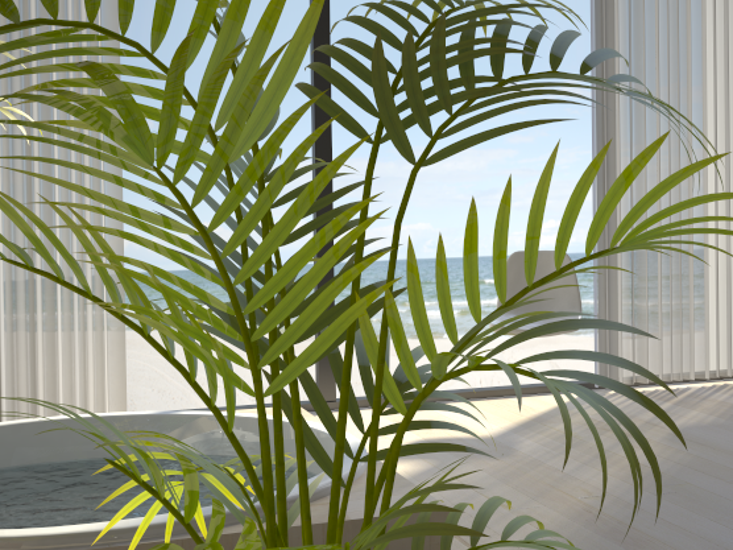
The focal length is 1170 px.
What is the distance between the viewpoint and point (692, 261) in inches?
212

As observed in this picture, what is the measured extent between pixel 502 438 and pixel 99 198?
3.48 metres

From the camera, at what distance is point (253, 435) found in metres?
4.06

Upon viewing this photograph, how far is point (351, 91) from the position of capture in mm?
1347

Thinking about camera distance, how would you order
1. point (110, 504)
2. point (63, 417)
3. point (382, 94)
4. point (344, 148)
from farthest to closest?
1. point (344, 148)
2. point (63, 417)
3. point (110, 504)
4. point (382, 94)

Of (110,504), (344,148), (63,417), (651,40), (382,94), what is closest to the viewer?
(382,94)

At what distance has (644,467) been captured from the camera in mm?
3814

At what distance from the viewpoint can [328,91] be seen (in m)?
5.00

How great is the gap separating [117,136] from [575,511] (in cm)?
262

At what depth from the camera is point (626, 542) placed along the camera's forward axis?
2983 millimetres

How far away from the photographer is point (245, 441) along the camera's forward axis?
13.4 ft

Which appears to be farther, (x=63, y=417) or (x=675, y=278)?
(x=675, y=278)

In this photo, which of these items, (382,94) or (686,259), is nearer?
(382,94)

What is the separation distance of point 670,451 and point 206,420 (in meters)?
1.62

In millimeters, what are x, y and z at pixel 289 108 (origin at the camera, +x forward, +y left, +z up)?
(15291, 1001, 2172)

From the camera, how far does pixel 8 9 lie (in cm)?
88

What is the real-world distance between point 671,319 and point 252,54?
457 cm

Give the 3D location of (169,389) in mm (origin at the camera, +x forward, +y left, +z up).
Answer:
(15167, 2489, -1449)

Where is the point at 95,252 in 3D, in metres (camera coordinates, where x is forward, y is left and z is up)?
(1.10, 0.25, 0.02)

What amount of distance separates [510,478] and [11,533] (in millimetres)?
1624

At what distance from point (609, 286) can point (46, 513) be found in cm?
286

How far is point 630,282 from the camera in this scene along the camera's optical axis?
5.31 meters

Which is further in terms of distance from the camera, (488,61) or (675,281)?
(488,61)
